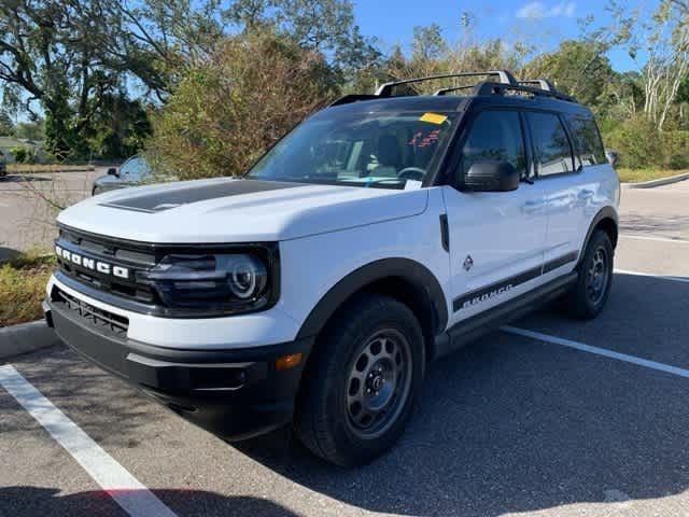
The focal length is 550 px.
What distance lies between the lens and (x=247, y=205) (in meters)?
2.63

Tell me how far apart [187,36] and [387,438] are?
407 inches

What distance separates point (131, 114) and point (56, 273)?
3554 cm

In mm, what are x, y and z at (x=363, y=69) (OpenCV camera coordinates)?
(1039, -10418, 30281)

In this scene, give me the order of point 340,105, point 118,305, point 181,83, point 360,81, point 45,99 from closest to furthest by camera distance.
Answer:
point 118,305 < point 340,105 < point 181,83 < point 360,81 < point 45,99

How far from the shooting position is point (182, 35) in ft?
37.5

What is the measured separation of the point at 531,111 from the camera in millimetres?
4129

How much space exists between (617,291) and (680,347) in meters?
1.79

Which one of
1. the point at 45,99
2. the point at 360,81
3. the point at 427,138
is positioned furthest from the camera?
the point at 45,99

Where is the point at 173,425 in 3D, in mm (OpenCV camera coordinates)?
(-1008, 989, 3244)

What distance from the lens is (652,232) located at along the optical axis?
1041 centimetres

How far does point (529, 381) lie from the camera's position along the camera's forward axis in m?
3.83

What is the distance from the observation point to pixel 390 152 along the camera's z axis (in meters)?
3.43

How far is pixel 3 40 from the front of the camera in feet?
103

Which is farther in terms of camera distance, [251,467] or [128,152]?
[128,152]

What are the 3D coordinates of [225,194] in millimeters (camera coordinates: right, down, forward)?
(-649, -349, 2994)

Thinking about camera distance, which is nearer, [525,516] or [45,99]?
[525,516]

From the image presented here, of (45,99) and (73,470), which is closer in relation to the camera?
(73,470)

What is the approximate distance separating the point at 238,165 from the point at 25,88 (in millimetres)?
32677

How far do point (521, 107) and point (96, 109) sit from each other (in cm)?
3586

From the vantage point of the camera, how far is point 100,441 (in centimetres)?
309

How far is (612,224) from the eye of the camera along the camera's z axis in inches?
209

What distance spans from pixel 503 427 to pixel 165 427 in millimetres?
1984
